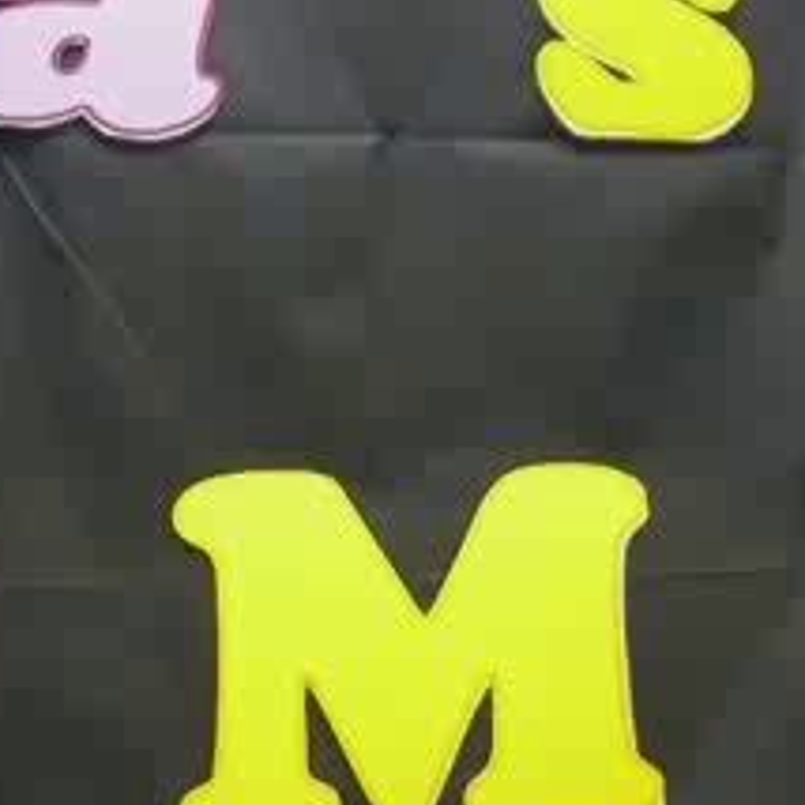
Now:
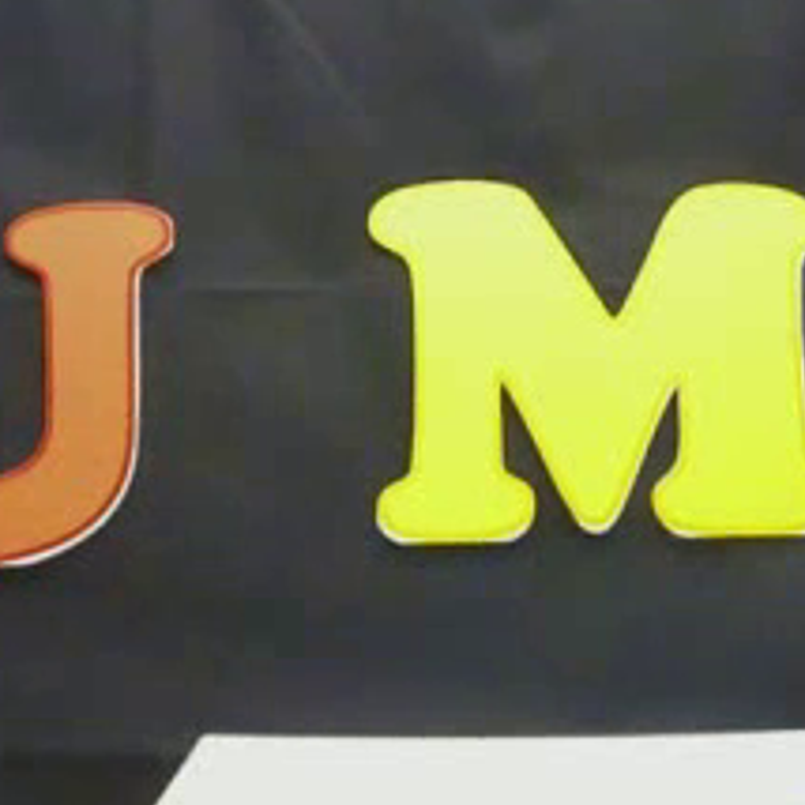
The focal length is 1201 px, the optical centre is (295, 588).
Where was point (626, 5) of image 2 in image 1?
[449, 266]
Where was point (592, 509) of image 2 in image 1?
out of view
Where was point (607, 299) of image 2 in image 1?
[418, 594]
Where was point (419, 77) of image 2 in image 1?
[230, 352]
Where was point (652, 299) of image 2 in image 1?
[465, 593]
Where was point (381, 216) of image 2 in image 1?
[187, 509]
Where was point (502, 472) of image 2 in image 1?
[306, 776]
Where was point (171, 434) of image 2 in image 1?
out of view
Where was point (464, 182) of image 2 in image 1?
[273, 471]
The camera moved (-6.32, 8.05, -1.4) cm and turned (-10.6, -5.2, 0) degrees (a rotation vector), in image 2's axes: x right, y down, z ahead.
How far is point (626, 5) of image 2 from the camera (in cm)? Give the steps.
Match in image 1: (449, 266)
Lens distortion: too large to triangulate
Depth ~ 77.8 cm
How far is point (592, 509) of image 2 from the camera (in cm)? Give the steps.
Match in image 1: out of view, so can't triangulate
Depth ~ 82.9 cm
